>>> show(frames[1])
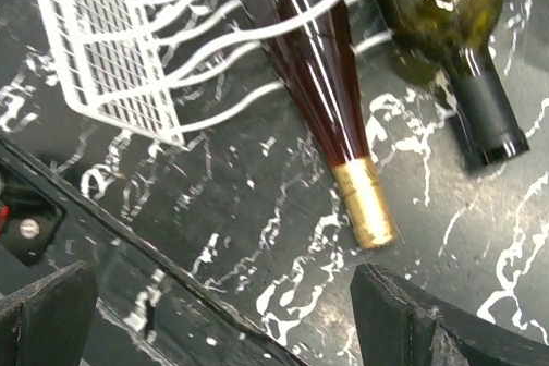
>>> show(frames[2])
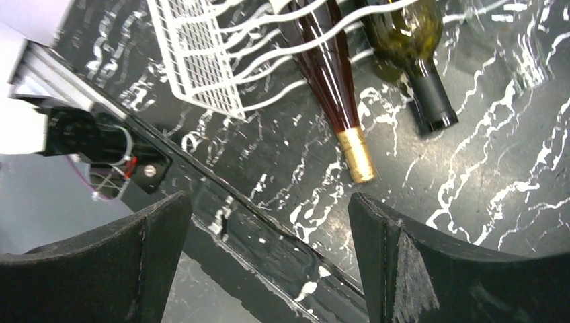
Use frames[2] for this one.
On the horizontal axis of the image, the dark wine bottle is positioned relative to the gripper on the right.
